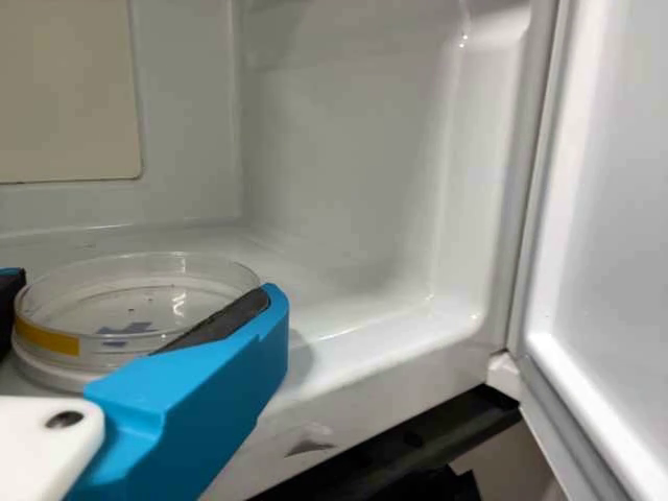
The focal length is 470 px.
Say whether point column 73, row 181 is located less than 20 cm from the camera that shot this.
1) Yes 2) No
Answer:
2
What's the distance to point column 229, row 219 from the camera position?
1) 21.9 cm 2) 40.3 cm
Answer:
2
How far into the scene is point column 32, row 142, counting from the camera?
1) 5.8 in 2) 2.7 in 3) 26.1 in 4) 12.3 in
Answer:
4
